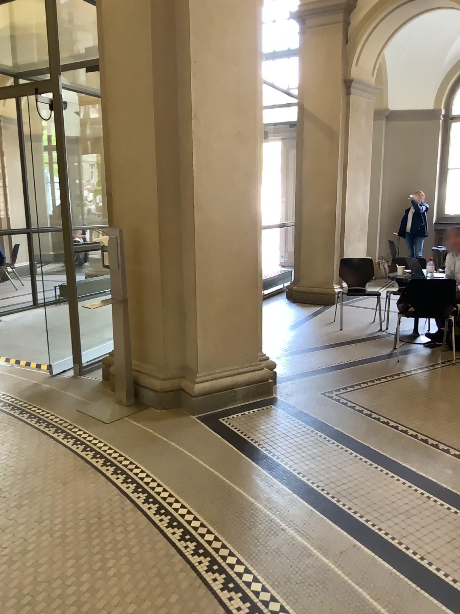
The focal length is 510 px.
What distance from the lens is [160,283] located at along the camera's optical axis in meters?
3.81

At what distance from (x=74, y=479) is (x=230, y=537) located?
1.01 metres

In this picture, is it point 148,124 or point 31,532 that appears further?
point 148,124

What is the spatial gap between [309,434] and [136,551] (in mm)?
1492

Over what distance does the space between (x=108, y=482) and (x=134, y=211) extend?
195 centimetres

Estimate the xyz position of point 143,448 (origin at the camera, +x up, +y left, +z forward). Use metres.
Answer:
(-0.90, 0.55, 3.21)

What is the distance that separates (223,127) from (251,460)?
224 cm

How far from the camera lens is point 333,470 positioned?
2939 mm

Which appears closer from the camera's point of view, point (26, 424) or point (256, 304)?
point (26, 424)

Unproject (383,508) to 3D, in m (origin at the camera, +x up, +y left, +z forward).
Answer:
(-1.02, -0.77, 2.57)

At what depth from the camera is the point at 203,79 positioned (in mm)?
3438

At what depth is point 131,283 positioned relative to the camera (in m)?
3.95

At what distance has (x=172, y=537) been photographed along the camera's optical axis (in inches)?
93.0

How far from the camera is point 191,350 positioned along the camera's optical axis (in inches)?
149

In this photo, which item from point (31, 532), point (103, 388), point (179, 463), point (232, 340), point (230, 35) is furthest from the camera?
point (103, 388)

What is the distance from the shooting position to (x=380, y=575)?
2.12 metres

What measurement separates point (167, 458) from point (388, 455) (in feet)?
4.40

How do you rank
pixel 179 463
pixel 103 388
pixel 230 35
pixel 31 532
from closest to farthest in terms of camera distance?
1. pixel 31 532
2. pixel 179 463
3. pixel 230 35
4. pixel 103 388

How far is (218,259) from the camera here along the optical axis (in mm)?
3723

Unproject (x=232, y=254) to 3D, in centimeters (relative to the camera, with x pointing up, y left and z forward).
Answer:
(38, -1, 377)

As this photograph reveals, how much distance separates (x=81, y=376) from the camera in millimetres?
4570

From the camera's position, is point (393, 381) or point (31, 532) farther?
point (393, 381)

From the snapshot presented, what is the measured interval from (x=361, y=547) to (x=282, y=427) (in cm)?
127
